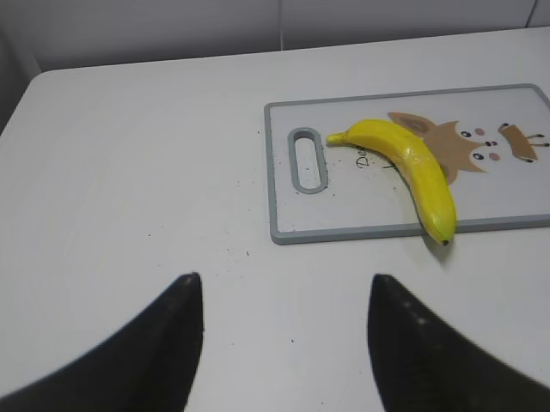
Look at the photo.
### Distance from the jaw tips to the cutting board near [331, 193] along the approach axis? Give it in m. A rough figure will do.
The cutting board near [331, 193]: 0.33m.

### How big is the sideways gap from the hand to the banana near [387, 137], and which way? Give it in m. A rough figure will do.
Around 0.12m right.

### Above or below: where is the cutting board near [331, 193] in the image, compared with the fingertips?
The cutting board near [331, 193] appears above the fingertips in the image.

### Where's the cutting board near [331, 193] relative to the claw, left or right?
Right, as far as I can tell.

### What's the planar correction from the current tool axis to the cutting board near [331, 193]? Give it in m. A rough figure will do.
Go 0.05m right and 0.09m down.

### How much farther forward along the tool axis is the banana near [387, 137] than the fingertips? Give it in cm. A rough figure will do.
Approx. 36cm.

